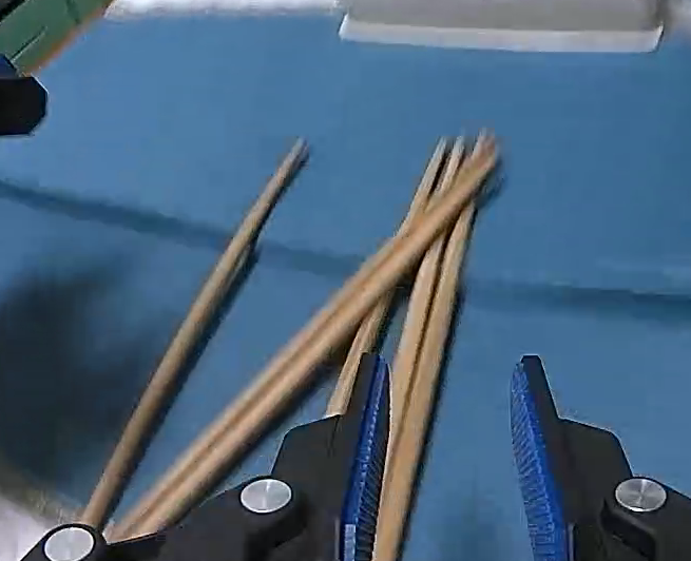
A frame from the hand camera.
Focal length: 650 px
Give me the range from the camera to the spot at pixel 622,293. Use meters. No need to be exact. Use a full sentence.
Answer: By my estimate, the spot at pixel 622,293 is 0.22 m from the camera.
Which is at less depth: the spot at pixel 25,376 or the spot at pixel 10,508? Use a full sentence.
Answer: The spot at pixel 25,376 and the spot at pixel 10,508 differ in depth, and the closer of them is the spot at pixel 10,508.
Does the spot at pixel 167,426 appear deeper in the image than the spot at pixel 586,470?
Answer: Yes
